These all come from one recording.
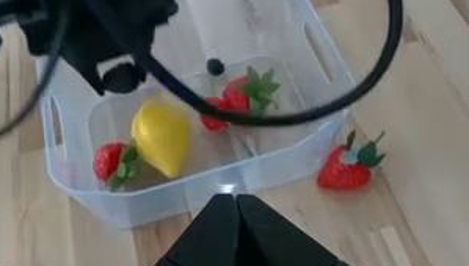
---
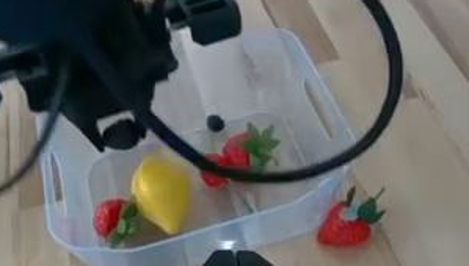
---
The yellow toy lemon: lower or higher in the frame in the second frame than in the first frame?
Lower.
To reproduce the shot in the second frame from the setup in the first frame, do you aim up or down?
Up.
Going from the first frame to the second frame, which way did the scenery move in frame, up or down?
Down.
